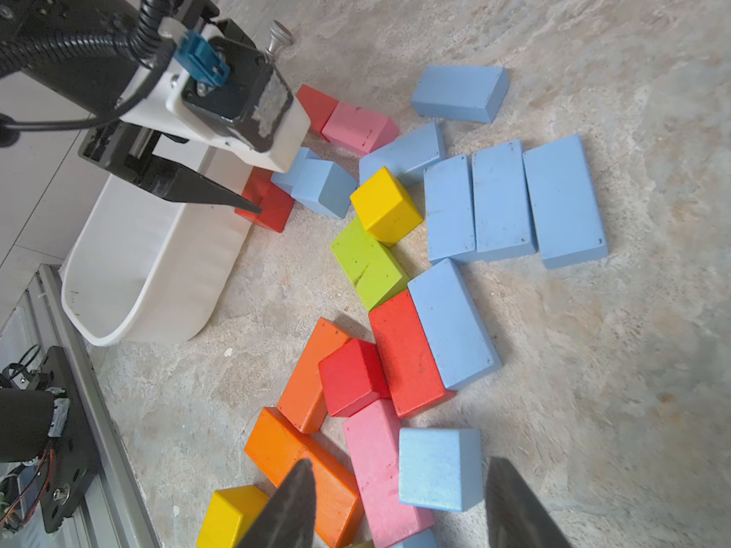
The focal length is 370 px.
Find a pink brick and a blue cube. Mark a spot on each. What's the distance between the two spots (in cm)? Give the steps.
Pink brick: pixel (359, 130), depth ≈ 28.3 cm
Blue cube: pixel (440, 455), depth ≈ 16.6 cm
Gap across the image ≈ 18.2 cm
Depth gap = 28.3 − 16.6 = 11.7 cm
Distance = √(gap across the image² + depth gap²) = √(18.2² + 11.7²) = 21.6 cm
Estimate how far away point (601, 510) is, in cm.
15.4
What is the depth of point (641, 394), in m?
0.159
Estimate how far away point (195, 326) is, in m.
0.312
